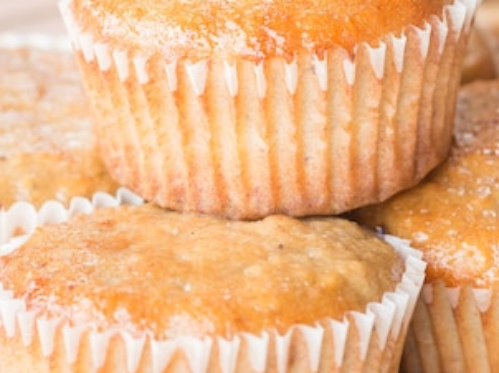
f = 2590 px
> How far into the scene is the white paper cupcake liner near column 278, row 119, counting from the camera? A rough figure will do. Don't use digits.
Four hundred eight millimetres.
> Give the depth of the muffin near column 275, row 56 relative to the camera. A rough figure will do. Don't use digits.
Four hundred one millimetres.
